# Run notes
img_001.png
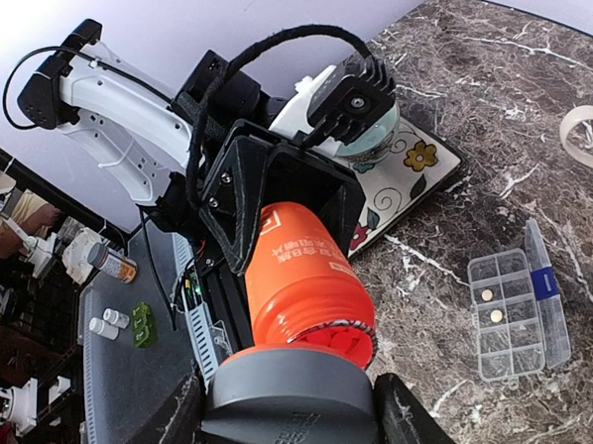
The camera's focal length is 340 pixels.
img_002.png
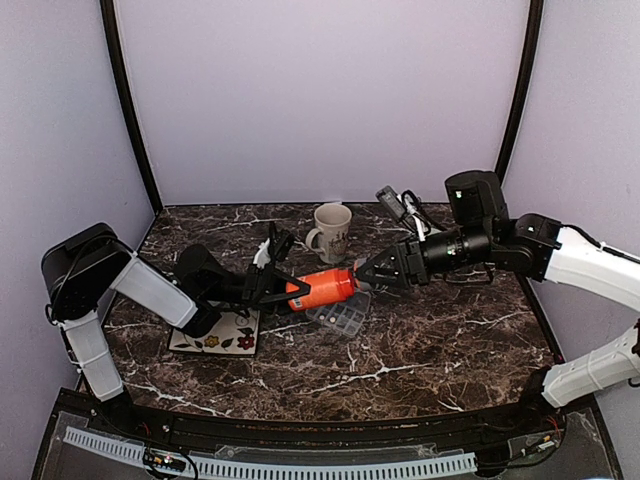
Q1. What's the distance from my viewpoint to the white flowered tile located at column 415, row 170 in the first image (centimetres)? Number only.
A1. 42.8

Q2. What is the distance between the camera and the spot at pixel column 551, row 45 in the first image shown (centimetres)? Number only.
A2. 39.7

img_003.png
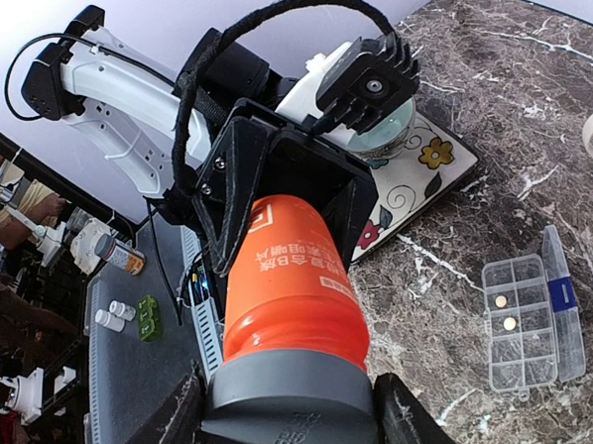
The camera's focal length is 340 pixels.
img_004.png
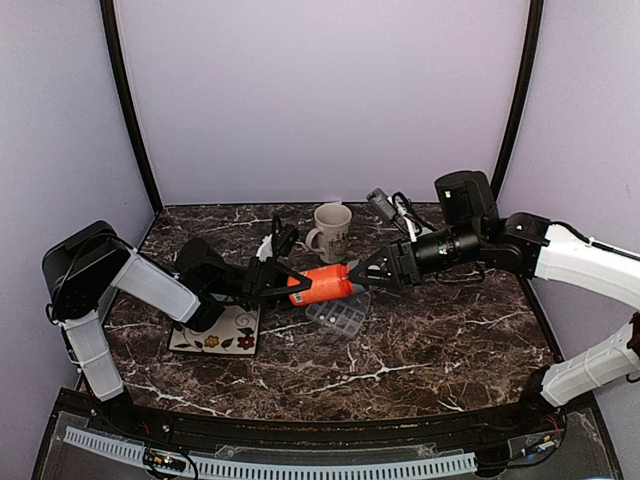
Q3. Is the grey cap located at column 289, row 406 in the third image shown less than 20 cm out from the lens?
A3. yes

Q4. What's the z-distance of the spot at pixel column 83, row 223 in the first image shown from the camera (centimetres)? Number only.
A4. 71.0

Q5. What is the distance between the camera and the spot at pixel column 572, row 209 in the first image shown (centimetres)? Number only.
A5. 29.3

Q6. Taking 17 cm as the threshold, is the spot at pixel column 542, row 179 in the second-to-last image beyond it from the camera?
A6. yes

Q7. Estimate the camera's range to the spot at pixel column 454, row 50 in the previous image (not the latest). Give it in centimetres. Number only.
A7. 49.6

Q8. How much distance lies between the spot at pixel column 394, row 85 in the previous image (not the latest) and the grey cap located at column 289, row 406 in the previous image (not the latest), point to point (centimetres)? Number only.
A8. 14.1

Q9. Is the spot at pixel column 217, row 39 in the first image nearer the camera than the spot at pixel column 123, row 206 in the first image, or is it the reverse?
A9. spot at pixel column 217, row 39 in the first image

